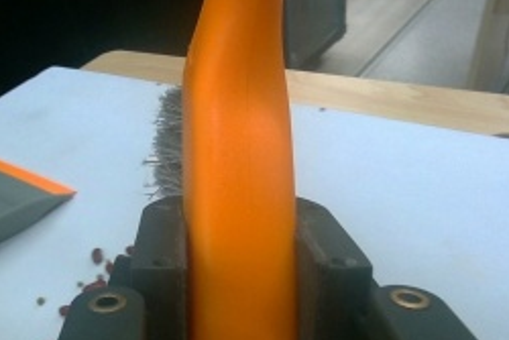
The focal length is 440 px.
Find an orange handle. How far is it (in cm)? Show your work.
Location: (239, 182)
Edges: (189, 237), (291, 238)
Span in the image = sqrt((291 - 189)^2 + (238 - 237)^2) = 102 px
Real span ≈ 2.0 cm
Distance = focal length * real span / span in the image = 440 * 2.0 / 102 = 8.6 cm
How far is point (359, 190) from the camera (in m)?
0.32
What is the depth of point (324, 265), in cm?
7.5
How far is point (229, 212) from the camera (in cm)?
8.2
